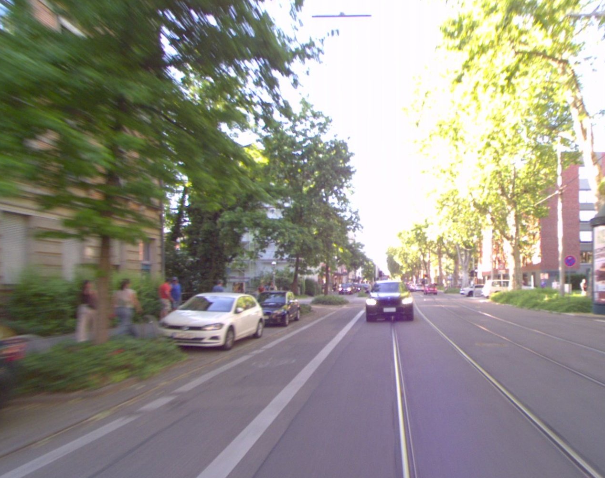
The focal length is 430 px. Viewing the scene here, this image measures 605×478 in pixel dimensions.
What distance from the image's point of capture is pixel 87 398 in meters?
7.01

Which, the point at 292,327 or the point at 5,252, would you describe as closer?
the point at 5,252

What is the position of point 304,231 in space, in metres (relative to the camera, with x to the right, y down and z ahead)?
(0.31, -0.29, 22.63)

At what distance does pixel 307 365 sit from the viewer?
9299 millimetres

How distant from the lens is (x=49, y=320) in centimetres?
1353

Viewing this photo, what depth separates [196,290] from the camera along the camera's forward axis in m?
27.2

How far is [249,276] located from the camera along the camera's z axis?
5297 cm

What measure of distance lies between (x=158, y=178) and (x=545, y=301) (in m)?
22.0

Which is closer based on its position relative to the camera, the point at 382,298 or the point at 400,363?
the point at 400,363

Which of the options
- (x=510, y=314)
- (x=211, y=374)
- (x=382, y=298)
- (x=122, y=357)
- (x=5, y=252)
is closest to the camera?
(x=122, y=357)

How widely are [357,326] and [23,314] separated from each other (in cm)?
1023

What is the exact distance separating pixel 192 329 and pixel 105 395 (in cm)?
378

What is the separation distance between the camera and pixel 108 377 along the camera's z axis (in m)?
7.81

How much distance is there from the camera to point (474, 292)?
4489 cm

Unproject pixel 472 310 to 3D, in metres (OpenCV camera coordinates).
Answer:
(10.13, 4.16, 23.97)

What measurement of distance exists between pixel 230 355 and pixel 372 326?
6456mm

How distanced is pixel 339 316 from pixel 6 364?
18.4 m

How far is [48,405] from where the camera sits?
269 inches

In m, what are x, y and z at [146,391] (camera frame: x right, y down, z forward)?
(-2.58, 2.66, 7.90)

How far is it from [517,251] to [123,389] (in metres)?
34.3

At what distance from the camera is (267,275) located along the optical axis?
51.8 meters

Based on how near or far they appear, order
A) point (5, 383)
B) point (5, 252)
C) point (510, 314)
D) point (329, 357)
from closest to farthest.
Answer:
point (5, 383) < point (329, 357) < point (5, 252) < point (510, 314)

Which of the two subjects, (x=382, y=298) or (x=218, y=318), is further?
(x=382, y=298)
